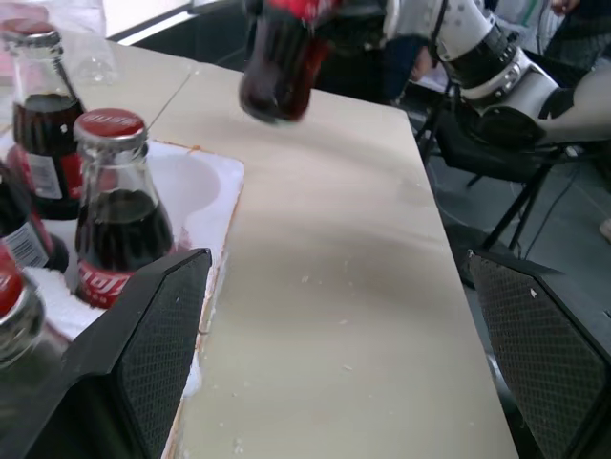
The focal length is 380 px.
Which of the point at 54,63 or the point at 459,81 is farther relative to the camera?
the point at 459,81

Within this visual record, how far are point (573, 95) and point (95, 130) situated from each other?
15.08 inches

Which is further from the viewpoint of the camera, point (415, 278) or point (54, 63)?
point (415, 278)

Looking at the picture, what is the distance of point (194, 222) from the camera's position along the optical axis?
0.26 meters

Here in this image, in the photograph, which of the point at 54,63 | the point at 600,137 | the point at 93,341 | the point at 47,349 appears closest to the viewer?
the point at 93,341

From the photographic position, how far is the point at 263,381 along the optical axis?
28.1 cm

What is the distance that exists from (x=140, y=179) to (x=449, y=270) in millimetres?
345

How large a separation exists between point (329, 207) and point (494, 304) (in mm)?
367

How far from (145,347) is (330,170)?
0.47 m

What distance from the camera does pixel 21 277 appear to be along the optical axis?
10.4 centimetres

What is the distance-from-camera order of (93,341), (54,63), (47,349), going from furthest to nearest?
(54,63)
(47,349)
(93,341)

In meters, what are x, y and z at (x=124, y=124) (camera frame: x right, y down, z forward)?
(-0.081, -0.048, 0.168)

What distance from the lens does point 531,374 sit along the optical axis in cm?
7.6

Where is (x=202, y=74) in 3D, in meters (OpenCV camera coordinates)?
(-0.180, -0.280, 0.666)

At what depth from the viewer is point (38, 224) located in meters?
0.21

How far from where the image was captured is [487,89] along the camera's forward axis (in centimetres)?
36.8

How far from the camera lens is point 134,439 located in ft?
0.20

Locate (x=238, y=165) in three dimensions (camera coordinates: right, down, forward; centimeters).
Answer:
(-5.3, -5.3, 30.3)

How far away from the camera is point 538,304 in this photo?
0.07 metres

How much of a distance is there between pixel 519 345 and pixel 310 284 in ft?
0.93

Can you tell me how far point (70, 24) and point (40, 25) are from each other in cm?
55.8

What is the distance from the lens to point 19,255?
20.1 cm

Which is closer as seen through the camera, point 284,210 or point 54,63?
point 54,63
